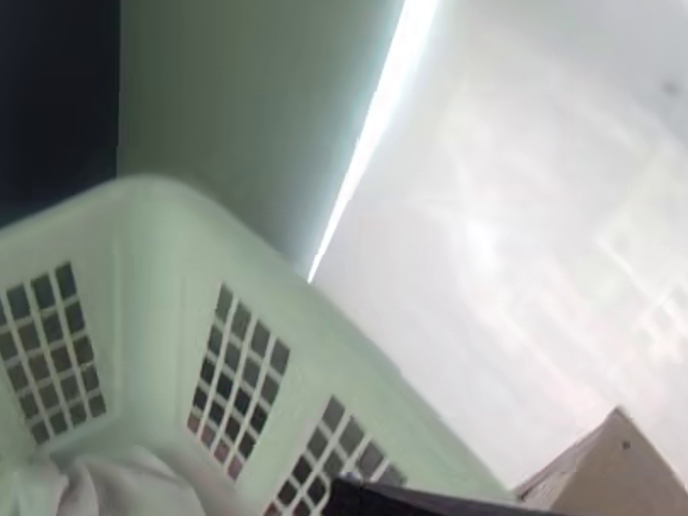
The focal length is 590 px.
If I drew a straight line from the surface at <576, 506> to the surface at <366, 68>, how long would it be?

roughly 20 inches

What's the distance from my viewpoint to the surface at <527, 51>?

roughly 21 inches

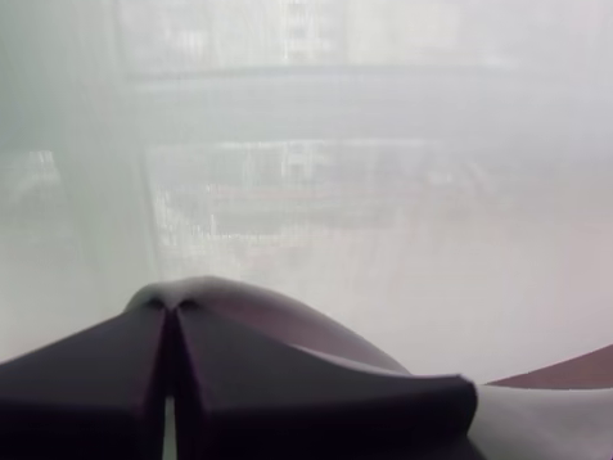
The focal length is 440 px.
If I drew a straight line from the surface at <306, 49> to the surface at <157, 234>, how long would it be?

roughly 8 inches

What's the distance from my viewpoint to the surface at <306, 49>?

roughly 12 inches

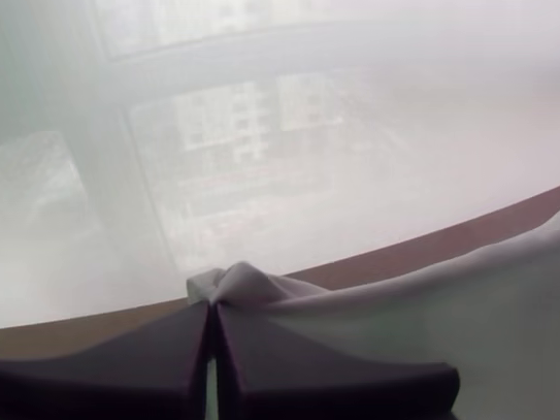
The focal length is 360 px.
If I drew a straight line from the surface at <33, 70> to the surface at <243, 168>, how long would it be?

roughly 11 inches

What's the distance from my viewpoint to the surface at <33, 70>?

roughly 11 inches

